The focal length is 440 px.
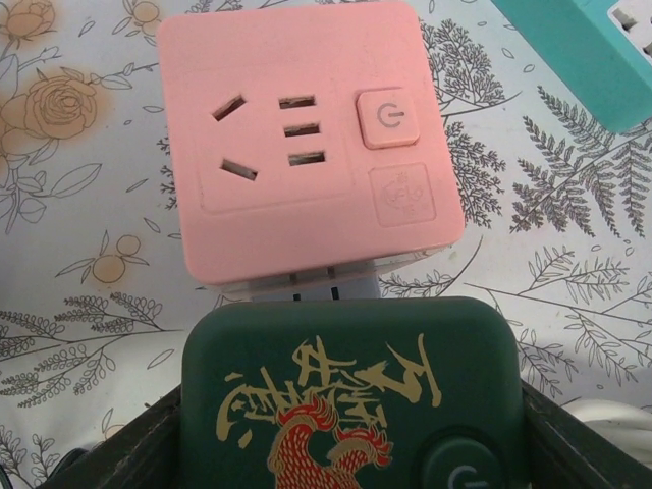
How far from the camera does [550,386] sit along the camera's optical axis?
0.178 m

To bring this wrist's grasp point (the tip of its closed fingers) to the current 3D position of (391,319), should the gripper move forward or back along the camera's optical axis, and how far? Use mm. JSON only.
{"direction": "back", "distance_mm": 23}

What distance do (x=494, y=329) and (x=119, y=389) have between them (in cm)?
14.1

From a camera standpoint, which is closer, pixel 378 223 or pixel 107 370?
pixel 378 223

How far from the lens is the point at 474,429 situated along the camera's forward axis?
6.9cm

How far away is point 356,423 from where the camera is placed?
0.068m

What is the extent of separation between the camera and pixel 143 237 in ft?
0.560

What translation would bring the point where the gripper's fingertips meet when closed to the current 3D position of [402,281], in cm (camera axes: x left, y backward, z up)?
(-2.6, -8.3, 1.9)

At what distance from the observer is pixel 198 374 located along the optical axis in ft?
0.229

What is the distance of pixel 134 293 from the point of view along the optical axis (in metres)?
0.167

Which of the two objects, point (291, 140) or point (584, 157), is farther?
point (584, 157)

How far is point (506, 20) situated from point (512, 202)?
0.089 metres

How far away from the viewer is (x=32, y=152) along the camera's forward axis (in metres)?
0.171

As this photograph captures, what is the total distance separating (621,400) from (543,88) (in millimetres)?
143

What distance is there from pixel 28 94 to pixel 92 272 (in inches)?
2.97

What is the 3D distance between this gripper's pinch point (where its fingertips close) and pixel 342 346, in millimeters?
31

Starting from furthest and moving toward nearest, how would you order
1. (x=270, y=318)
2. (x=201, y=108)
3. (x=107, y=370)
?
(x=107, y=370) > (x=201, y=108) > (x=270, y=318)

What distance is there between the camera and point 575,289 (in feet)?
0.612

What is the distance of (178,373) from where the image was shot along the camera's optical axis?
164 mm

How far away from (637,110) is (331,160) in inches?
6.53

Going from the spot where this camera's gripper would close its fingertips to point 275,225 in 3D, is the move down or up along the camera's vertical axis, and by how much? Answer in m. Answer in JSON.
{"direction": "up", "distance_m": 0.038}

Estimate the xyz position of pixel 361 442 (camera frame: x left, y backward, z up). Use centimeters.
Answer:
(-0.5, -6.8, -3.1)

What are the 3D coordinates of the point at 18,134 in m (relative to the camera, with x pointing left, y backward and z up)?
(0.118, -0.172, 0.042)

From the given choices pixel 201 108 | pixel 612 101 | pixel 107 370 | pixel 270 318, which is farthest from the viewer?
pixel 612 101

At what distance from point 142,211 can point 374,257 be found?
0.378ft

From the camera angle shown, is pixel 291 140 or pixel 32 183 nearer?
pixel 291 140

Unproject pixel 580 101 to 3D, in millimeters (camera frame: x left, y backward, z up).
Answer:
(-120, -202, 68)
